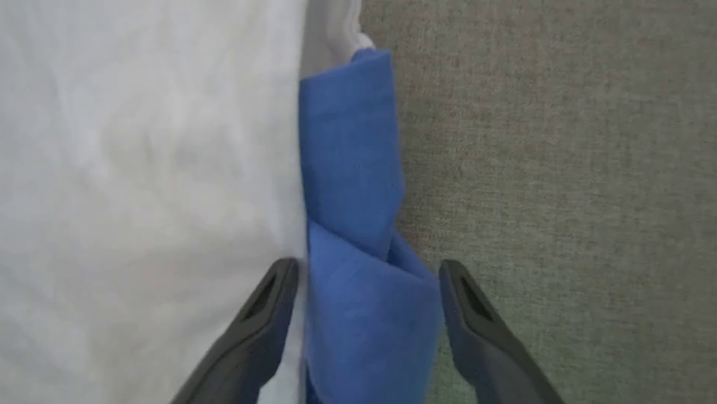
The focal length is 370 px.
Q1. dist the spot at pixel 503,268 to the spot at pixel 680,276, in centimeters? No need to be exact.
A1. 5 centimeters.

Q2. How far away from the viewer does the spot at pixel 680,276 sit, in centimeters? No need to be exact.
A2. 11 centimeters.

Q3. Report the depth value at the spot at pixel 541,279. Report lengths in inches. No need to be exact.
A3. 4 inches.

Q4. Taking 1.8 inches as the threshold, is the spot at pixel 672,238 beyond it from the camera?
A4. Yes.

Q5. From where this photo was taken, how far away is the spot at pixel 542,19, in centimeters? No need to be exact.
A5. 13 centimeters.

